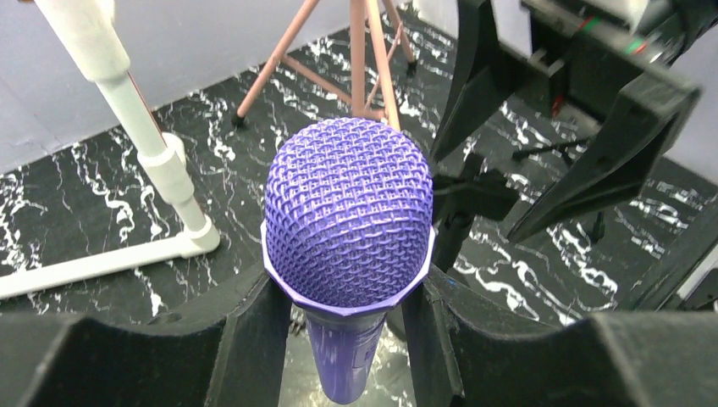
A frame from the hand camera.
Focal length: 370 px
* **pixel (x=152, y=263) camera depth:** 0.47 metres
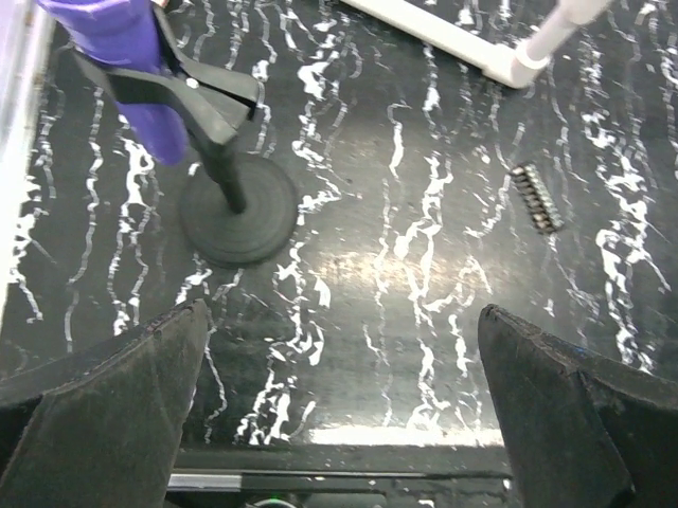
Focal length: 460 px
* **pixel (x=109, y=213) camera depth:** 0.42 metres
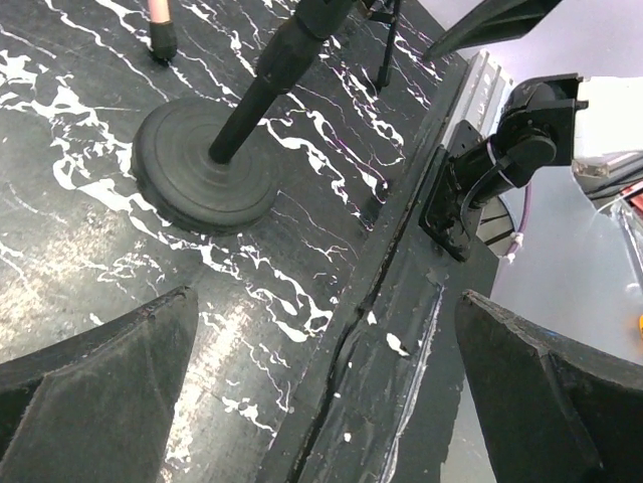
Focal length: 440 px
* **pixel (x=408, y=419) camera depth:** 0.35 metres
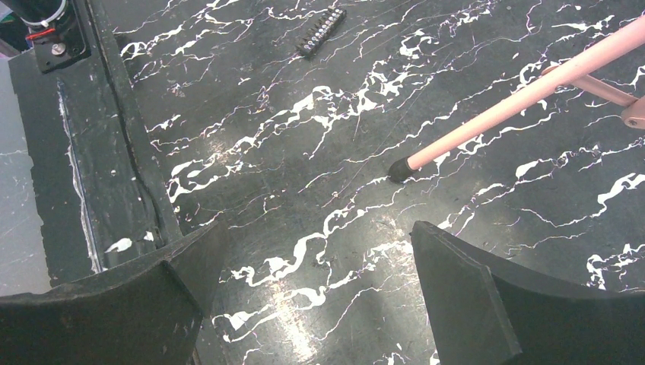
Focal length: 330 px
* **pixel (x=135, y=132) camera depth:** 0.40 metres
